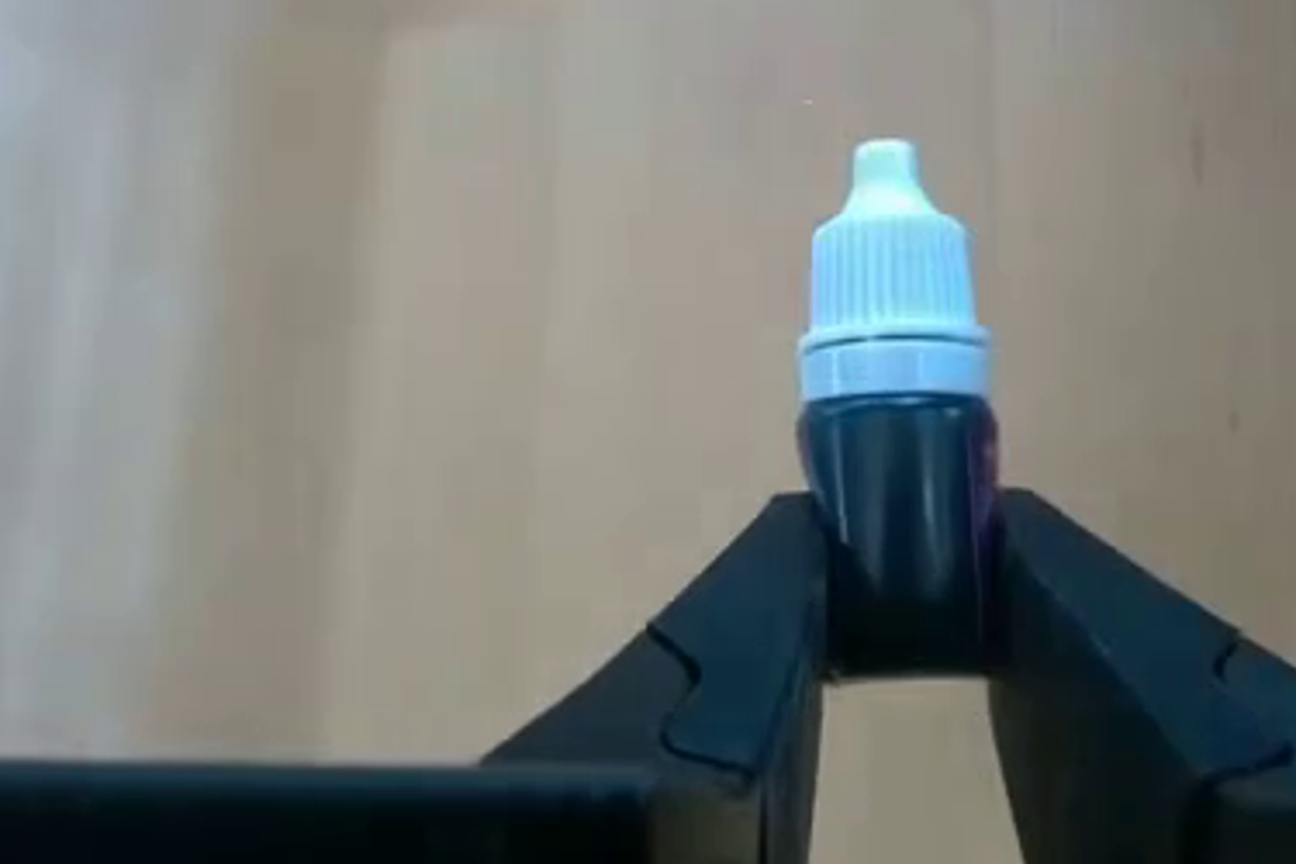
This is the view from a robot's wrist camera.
Query: Would tapping the white cap at 889,340 from the right move it closer to the middle of the image?
Result: Yes
Query: To slide the small dark dropper bottle at 900,423 to the nearest side edge of the photo, which way should it move, right or left?
Result: Right
